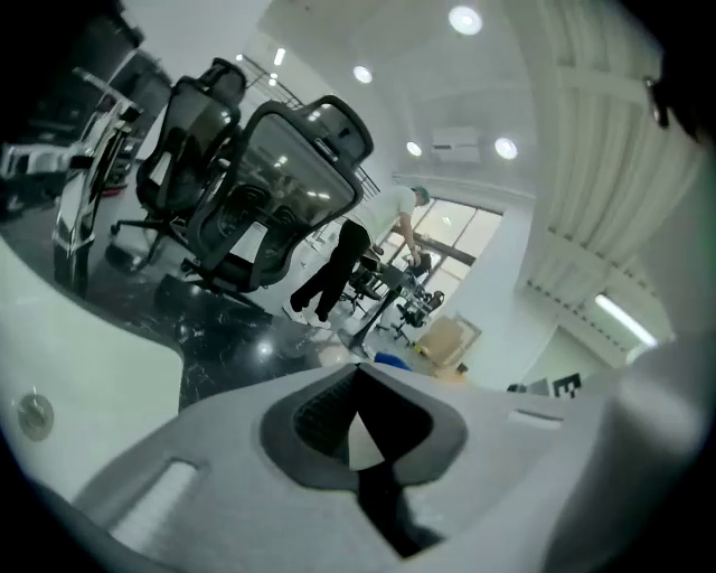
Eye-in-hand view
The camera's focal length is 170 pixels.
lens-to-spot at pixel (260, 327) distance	0.24 m
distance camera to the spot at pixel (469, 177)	3.80 m
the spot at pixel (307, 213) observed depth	0.66 m
